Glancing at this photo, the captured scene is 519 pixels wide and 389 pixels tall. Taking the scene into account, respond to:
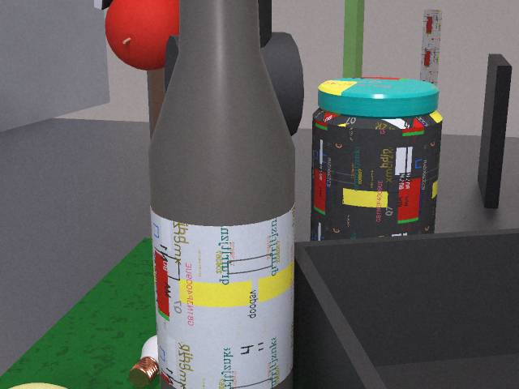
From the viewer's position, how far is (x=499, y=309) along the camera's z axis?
0.39 m

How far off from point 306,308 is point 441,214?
2.99 m

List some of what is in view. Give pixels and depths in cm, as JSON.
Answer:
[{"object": "jar", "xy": [375, 158], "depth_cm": 43.9}]

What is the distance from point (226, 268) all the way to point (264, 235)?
2.0cm

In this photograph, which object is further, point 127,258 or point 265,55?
point 127,258

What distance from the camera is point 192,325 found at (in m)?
0.29

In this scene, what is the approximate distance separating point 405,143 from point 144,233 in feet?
8.61

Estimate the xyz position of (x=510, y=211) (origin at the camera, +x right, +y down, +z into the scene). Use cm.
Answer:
(112.4, 7.8, 323.7)

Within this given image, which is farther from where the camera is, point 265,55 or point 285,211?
point 265,55

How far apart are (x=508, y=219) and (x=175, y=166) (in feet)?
10.12

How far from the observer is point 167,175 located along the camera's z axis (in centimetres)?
27.5

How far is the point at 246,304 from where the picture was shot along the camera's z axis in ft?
0.94

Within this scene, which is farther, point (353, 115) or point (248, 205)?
point (353, 115)

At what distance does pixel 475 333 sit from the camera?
1.291 feet

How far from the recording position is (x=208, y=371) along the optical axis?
0.29 metres

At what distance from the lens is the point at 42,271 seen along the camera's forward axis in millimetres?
2628

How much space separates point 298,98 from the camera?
36.1 cm

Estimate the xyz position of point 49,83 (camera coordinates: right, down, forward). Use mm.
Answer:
(-1525, -805, 5257)
